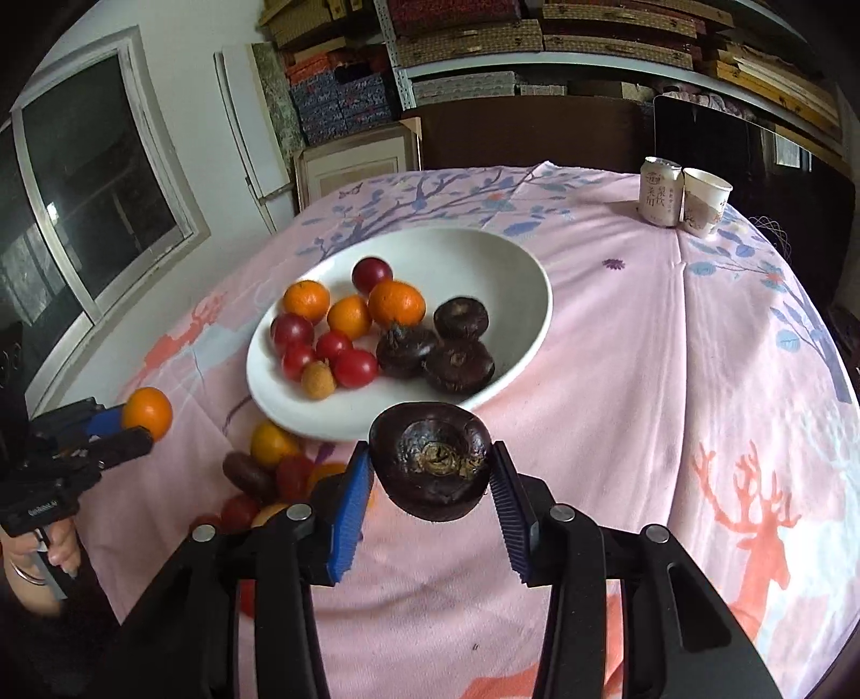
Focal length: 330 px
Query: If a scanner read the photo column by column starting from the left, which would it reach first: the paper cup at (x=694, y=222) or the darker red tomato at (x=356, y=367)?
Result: The darker red tomato.
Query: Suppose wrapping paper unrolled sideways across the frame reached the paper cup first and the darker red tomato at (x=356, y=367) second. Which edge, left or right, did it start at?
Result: Right.
